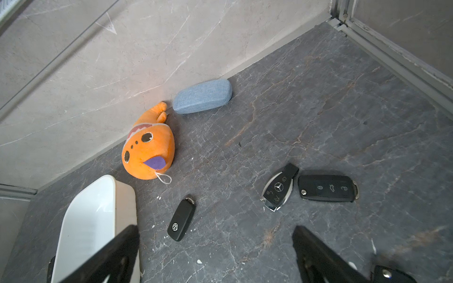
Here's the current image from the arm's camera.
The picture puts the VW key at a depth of 285 mm.
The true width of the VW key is 34 mm.
